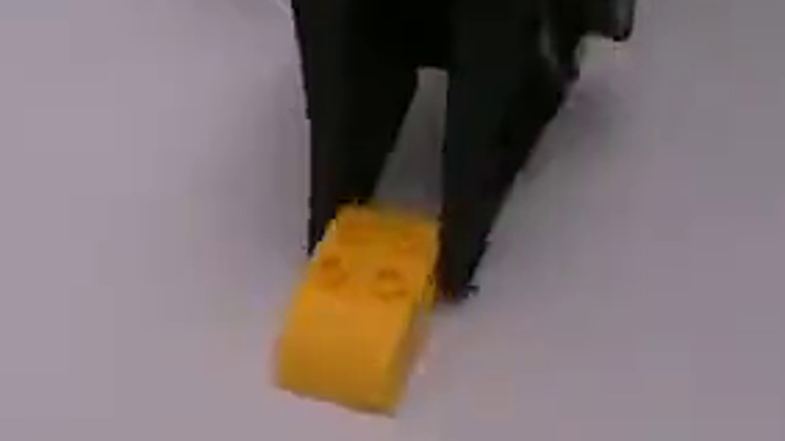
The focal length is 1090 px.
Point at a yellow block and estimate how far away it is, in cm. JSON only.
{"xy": [353, 334], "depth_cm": 27.1}
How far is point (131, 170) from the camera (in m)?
0.346
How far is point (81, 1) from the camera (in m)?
0.419
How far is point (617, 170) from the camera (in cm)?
33.4
